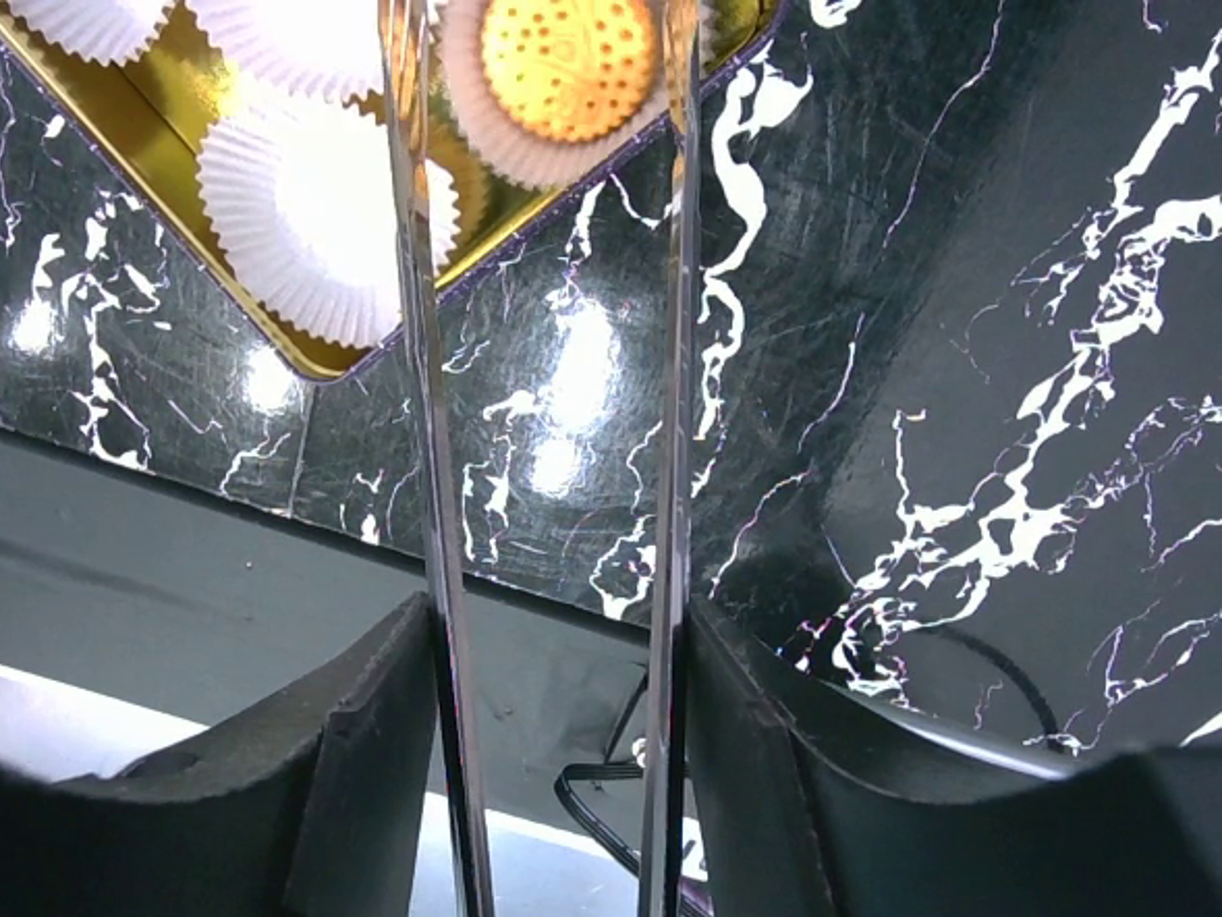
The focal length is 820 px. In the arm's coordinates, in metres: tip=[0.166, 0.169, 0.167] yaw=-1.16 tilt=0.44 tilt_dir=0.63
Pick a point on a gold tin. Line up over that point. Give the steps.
Gold tin: pixel (150, 108)
Spot straight below the gripper: (606, 372)
Offset right in the picture ~ -0.135 m
Offset up in the picture ~ 0.087 m
Picture right, in the arm's axes = (cos(yaw), sin(yaw)) = (cos(-1.16), sin(-1.16)) = (0.399, -0.917)
Picture up, in the arm's axes = (-sin(yaw), cos(yaw)) = (0.917, 0.399)
Move = offset right * picture right + offset up * picture up = -0.135 * (0.399, -0.917) + 0.087 * (0.917, 0.399) = (0.026, 0.159) m
Goal = tip + move = (0.166, 0.169) + (0.026, 0.159) = (0.192, 0.328) m
Distance to move = sqrt(0.026**2 + 0.159**2) = 0.161 m
Lined up to begin with (within 0.02 m)? 0.161 >= 0.02, so no
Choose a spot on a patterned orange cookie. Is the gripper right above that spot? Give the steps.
Patterned orange cookie: pixel (532, 52)
Spot straight below the gripper: (606, 372)
Offset right in the picture ~ -0.021 m
Offset up in the picture ~ 0.101 m
Picture right, in the arm's axes = (cos(yaw), sin(yaw)) = (cos(-1.16), sin(-1.16)) = (0.399, -0.917)
Picture up, in the arm's axes = (-sin(yaw), cos(yaw)) = (0.917, 0.399)
Move = offset right * picture right + offset up * picture up = -0.021 * (0.399, -0.917) + 0.101 * (0.917, 0.399) = (0.084, 0.060) m
Goal = tip + move = (0.166, 0.169) + (0.084, 0.060) = (0.250, 0.229) m
Distance to move = sqrt(0.084**2 + 0.060**2) = 0.103 m
Lined up (within 0.02 m)? 0.103 >= 0.02, so no
